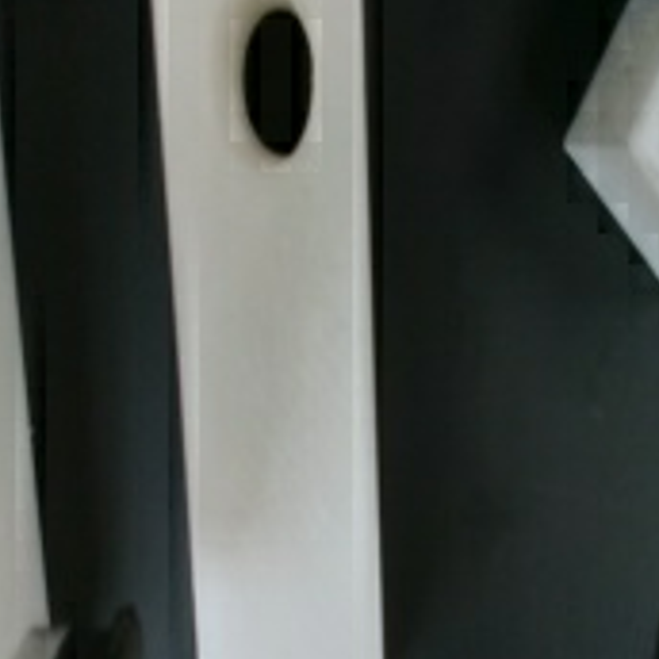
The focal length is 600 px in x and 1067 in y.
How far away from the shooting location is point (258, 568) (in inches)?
3.87

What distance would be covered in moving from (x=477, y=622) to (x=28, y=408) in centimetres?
9.8

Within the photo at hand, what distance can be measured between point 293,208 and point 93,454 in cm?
6.1

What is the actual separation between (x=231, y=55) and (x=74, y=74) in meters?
0.046

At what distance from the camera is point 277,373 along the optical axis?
0.311 ft

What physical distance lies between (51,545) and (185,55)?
0.239 feet

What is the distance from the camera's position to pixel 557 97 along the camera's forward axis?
0.119 meters

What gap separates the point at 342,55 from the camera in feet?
0.294

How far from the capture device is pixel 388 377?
4.94 inches

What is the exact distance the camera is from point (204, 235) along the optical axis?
93mm

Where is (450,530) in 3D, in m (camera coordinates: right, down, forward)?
(0.026, 0.024, 0.128)

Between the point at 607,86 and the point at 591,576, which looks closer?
the point at 607,86

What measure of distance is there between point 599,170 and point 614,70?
10 millimetres

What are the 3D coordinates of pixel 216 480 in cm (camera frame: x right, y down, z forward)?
(-1.8, 1.4, 9.7)

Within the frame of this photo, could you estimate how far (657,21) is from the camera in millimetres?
97

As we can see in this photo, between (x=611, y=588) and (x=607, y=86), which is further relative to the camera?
(x=611, y=588)

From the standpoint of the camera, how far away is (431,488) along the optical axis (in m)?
0.128

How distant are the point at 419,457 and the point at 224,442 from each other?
0.156 feet

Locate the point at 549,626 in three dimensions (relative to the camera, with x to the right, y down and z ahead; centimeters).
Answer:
(4.8, 3.7, 13.0)

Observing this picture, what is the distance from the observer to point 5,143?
0.122 meters
